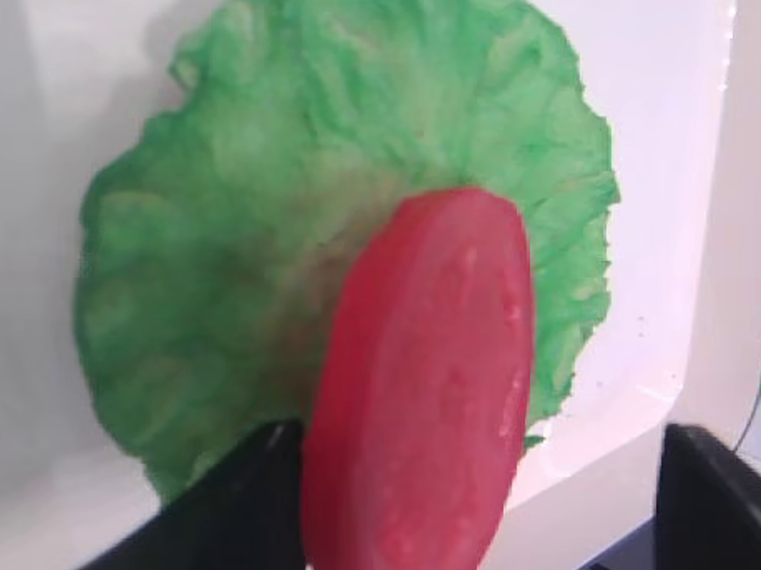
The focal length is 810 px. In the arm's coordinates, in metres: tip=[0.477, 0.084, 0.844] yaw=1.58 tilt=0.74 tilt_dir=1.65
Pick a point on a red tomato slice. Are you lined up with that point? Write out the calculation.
Red tomato slice: pixel (412, 444)
Spot straight below the gripper: (454, 438)
Gap right in the picture ~ -0.010 m
Gap up in the picture ~ 0.003 m
Picture right, in the arm's axes = (cos(yaw), sin(yaw)) = (cos(1.58), sin(1.58)) = (-0.009, 1.000)
Picture up, in the arm's axes = (-sin(yaw), cos(yaw)) = (-1.000, -0.009)
Move = gap right * picture right + gap up * picture up = -0.010 * (-0.009, 1.000) + 0.003 * (-1.000, -0.009) = (-0.003, -0.010) m
New position = tip + move = (0.477, 0.084) + (-0.003, -0.010) = (0.474, 0.074) m
Length of the move = sqrt((-0.003)**2 + (-0.010)**2) = 0.010 m
Lined up (within 0.02 m)? 0.010 < 0.02, so yes
